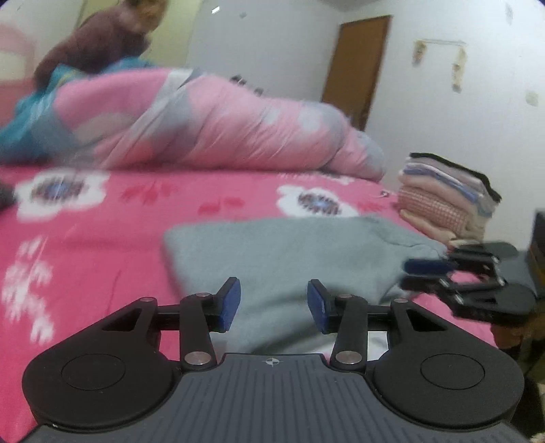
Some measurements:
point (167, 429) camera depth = 4 centimetres.
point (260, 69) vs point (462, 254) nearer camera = Point (462, 254).
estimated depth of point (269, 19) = 205 centimetres.
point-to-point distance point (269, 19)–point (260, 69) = 61 centimetres.
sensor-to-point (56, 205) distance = 33 centimetres.
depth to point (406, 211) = 75 centimetres.
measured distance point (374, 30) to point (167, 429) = 290 centimetres.
